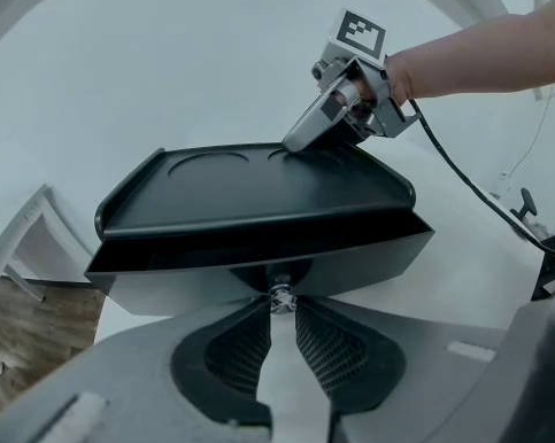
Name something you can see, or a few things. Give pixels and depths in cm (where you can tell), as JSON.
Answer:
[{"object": "shallow tray", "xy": [254, 181], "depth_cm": 14.4}, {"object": "small metal knob", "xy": [280, 296]}]

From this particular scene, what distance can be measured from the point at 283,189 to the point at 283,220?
0.032 meters

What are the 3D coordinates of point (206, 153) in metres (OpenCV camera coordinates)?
(-0.082, -0.078, 0.183)

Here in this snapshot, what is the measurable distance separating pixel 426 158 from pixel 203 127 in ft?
2.134

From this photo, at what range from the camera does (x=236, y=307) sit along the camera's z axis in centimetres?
8.8

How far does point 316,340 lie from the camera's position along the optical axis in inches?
3.43

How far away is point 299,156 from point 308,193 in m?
0.071

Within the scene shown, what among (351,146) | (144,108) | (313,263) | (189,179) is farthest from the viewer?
(144,108)

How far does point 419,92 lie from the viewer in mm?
144

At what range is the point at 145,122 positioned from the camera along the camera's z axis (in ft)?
1.168

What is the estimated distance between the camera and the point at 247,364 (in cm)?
7.8

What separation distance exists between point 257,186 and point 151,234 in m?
0.091

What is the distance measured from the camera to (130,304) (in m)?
0.113

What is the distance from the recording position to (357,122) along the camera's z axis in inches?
7.21

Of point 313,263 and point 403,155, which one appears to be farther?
point 403,155

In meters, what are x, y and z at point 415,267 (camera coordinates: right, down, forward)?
(0.152, 0.053, 0.160)

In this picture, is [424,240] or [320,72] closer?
[424,240]

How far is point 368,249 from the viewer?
0.113 metres
